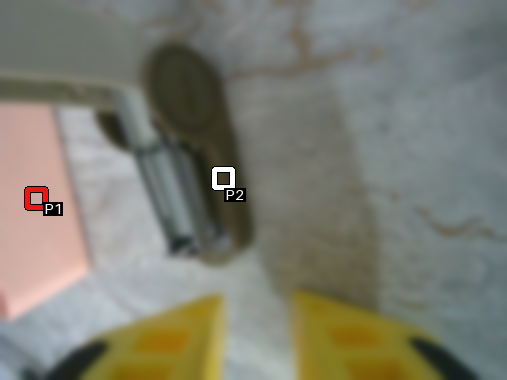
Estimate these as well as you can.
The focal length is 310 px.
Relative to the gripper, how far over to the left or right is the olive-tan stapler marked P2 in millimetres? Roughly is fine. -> Left: 10 millimeters
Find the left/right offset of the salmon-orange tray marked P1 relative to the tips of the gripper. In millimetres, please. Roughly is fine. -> Left: 113 millimeters
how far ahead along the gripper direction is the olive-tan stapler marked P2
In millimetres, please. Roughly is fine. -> Approx. 13 millimeters
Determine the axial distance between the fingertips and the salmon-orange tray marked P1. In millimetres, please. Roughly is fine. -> Approx. 72 millimeters
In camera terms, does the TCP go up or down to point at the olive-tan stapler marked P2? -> Up
